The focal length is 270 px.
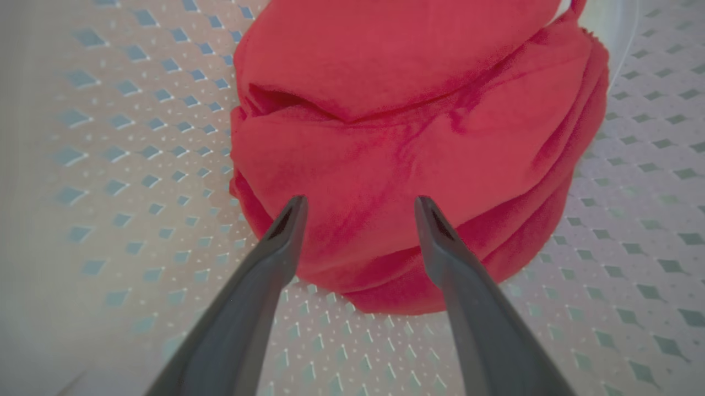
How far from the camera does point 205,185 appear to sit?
0.153 m

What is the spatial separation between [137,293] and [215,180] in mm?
70

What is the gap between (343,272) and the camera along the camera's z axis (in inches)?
6.76

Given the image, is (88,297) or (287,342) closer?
(88,297)

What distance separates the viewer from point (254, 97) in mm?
157

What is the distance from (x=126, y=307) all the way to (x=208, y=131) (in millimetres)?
96

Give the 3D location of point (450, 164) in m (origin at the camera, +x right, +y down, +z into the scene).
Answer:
(0.058, -0.015, 0.158)

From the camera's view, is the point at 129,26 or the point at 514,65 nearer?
the point at 129,26

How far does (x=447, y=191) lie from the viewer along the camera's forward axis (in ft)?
0.524

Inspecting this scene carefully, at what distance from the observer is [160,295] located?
4.63 inches

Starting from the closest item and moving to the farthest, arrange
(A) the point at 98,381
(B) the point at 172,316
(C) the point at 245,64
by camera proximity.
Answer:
(A) the point at 98,381, (B) the point at 172,316, (C) the point at 245,64

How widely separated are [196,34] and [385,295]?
7.24 inches

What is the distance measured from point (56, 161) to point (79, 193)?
14mm

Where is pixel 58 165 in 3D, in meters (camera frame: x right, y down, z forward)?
(-0.103, -0.008, 0.088)

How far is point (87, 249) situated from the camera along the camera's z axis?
3.83 inches

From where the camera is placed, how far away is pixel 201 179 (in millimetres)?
150

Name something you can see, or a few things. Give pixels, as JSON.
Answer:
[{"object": "red clothing", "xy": [397, 126]}]

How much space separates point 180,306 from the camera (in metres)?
0.123
